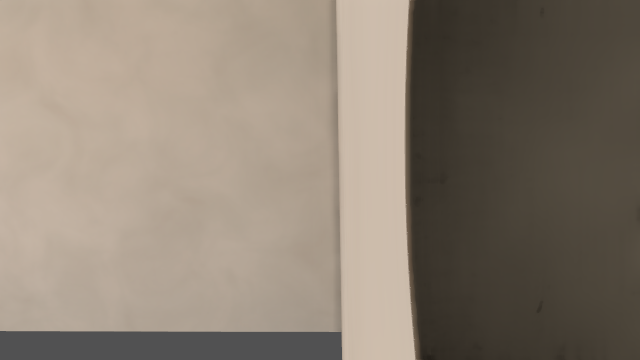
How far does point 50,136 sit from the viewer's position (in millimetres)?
1722

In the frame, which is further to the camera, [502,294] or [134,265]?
[134,265]

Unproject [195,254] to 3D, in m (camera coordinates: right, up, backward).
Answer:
(-0.596, -0.357, -1.798)

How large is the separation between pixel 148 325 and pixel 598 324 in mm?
2110

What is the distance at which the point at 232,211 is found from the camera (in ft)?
5.741

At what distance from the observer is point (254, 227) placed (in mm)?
1759

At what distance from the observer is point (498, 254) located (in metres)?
0.197

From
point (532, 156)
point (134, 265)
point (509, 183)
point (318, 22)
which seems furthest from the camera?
point (134, 265)

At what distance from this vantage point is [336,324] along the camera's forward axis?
1832mm

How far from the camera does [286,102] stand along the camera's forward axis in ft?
5.403

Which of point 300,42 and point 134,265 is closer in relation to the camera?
point 300,42

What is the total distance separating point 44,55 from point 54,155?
44.4 centimetres

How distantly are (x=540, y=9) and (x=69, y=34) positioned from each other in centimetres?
197.7

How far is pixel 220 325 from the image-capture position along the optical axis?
1.861 meters

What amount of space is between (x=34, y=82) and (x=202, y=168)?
0.834 m

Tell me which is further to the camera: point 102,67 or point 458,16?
point 102,67

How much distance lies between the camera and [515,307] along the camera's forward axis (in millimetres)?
179

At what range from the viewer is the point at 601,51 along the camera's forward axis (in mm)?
118

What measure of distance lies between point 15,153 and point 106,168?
17.02 inches

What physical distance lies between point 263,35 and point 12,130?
124.1cm

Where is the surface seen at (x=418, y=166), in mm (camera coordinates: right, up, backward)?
(102, 14, -390)

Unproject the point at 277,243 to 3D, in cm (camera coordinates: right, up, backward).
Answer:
(-20.0, -29.9, -176.9)

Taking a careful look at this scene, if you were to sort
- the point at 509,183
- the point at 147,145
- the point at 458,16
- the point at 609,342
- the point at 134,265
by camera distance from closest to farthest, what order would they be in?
the point at 609,342
the point at 509,183
the point at 458,16
the point at 147,145
the point at 134,265
